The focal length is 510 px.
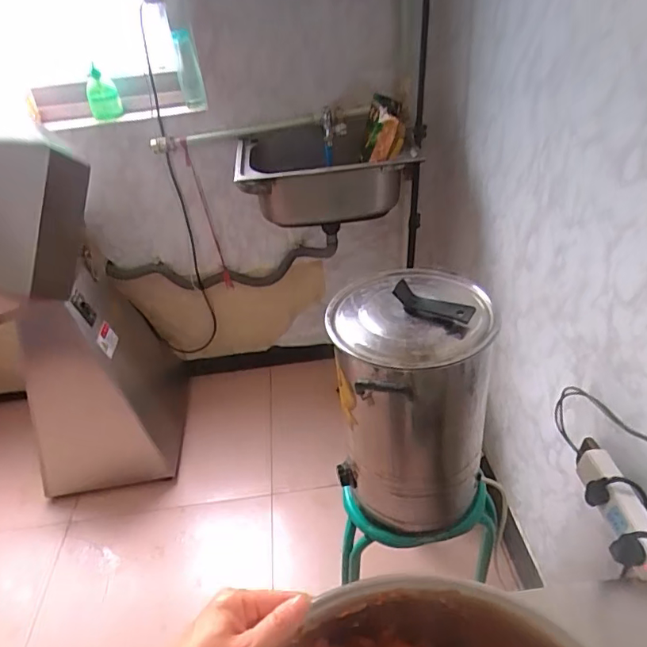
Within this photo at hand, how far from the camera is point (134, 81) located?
141.7cm

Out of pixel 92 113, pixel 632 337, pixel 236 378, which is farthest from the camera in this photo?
pixel 236 378

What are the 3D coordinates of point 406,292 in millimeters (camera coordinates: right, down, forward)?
(123, -47, 755)

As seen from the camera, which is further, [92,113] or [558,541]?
[92,113]

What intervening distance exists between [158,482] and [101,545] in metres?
0.232

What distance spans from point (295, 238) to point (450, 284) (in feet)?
3.020

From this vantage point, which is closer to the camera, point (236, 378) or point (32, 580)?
point (32, 580)

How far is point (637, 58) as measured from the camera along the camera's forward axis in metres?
0.609

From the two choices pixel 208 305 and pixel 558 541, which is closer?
pixel 558 541

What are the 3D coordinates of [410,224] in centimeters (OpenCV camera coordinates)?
(26.2, -29.8, 153.2)

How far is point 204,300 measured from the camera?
1850mm

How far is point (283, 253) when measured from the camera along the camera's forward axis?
171.7 cm

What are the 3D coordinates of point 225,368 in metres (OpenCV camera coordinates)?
(-0.394, 0.180, 2.043)

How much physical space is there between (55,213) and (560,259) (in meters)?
1.011

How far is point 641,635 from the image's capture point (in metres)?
0.660

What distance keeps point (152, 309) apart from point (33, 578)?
914mm

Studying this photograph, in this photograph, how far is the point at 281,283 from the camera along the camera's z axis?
1772 mm

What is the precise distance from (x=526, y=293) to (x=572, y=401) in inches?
10.10

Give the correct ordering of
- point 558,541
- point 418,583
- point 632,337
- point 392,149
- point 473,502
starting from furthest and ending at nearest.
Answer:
point 392,149 → point 558,541 → point 473,502 → point 632,337 → point 418,583

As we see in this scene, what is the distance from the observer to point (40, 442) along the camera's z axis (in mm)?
1712

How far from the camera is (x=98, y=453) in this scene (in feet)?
5.472

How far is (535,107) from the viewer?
88.2cm

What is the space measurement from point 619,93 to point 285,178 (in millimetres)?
719
